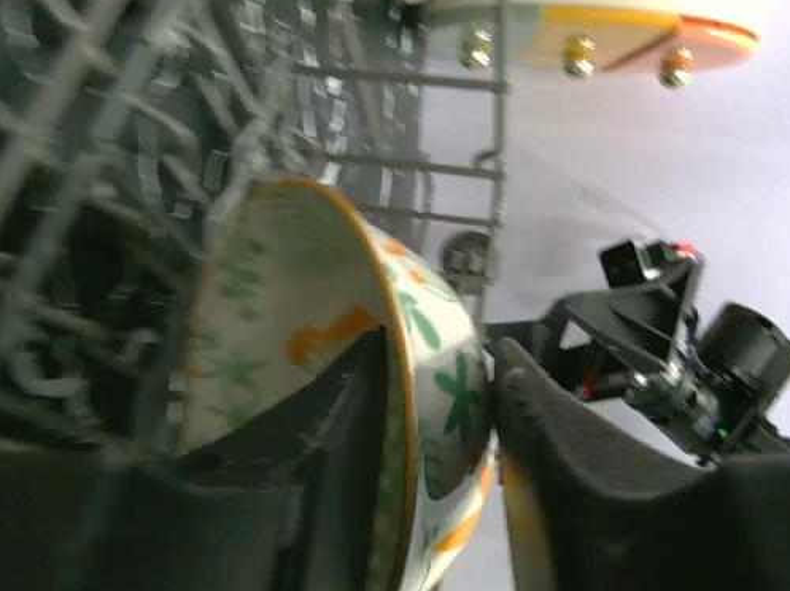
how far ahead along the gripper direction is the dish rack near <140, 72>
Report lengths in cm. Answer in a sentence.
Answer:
In the gripper's forward direction, the gap from the tips to the dish rack near <140, 72> measures 6.7 cm.
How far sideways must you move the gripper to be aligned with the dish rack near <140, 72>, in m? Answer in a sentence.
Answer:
Compared with the fingertips, the dish rack near <140, 72> sits off to the side by 0.082 m left.
